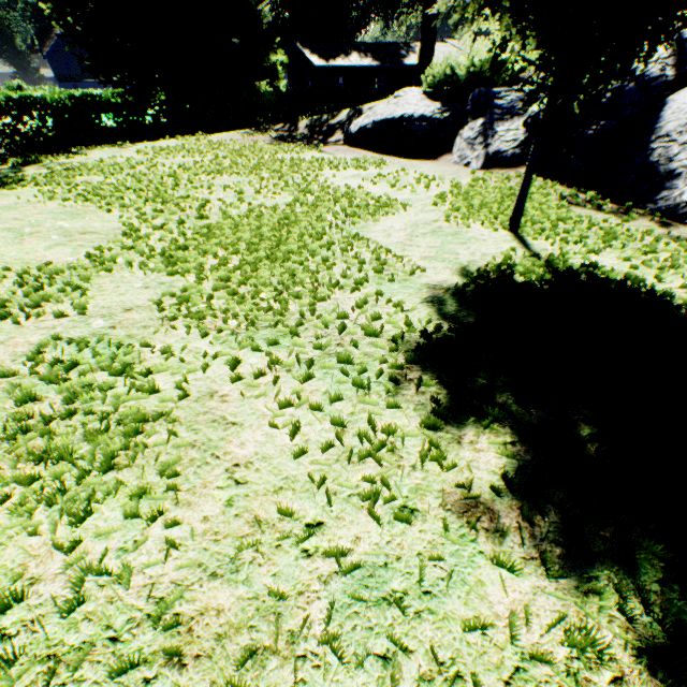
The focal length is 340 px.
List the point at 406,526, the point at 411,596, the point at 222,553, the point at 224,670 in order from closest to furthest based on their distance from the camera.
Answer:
the point at 224,670 → the point at 411,596 → the point at 222,553 → the point at 406,526

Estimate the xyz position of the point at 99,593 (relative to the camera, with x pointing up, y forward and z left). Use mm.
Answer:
(-970, 1335, 949)

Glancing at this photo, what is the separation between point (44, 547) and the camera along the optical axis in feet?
4.83

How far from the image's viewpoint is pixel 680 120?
5047mm

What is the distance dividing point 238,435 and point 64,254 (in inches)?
151

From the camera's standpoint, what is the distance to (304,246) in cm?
420

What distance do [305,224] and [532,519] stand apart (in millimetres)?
4301

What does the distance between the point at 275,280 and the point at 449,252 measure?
206 centimetres

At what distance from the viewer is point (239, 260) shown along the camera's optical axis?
379 cm

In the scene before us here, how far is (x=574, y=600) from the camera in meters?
1.33

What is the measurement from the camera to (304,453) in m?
1.91

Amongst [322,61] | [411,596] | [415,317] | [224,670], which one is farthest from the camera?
[322,61]

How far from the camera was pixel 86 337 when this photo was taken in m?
2.77

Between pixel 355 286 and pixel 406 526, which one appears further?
pixel 355 286

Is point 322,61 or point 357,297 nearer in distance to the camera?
point 357,297

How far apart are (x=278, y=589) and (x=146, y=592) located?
518 millimetres

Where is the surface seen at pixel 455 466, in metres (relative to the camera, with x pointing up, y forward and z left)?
(-0.65, 1.83, -0.60)

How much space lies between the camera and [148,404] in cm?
220

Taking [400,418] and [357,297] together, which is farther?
[357,297]

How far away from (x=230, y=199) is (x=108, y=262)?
9.08 ft

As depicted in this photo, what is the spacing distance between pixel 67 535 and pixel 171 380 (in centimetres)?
107

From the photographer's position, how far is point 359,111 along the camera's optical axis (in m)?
12.6

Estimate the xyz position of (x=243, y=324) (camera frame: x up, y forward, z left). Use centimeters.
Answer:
(16, 295, 86)
